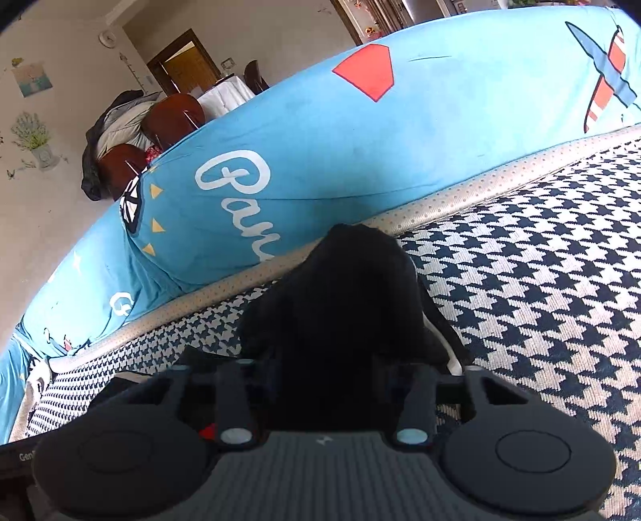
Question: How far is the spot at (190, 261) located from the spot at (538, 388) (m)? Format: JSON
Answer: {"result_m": 0.368}

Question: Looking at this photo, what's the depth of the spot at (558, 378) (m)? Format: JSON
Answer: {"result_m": 0.119}

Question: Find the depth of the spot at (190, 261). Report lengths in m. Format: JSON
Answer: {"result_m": 0.345}

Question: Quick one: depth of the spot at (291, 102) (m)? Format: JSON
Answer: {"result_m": 0.257}

